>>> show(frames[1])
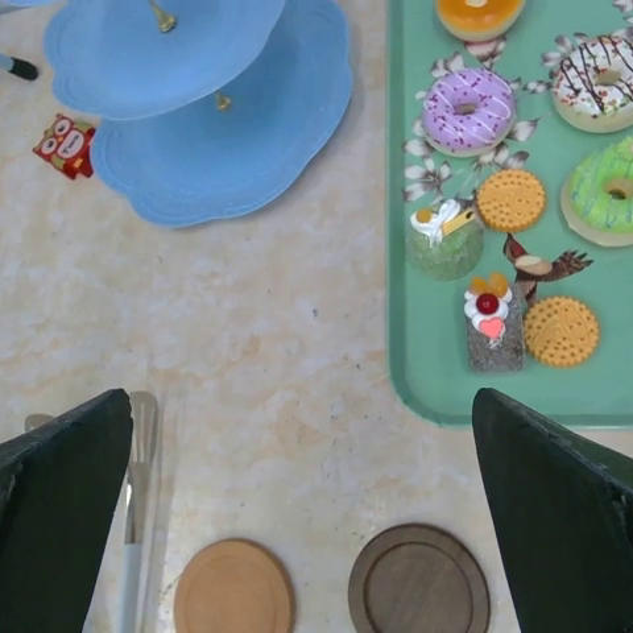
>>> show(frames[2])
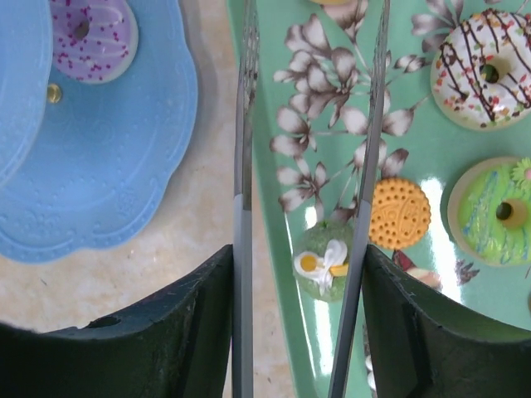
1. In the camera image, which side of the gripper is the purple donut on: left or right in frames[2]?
Left
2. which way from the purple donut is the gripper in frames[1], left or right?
Left
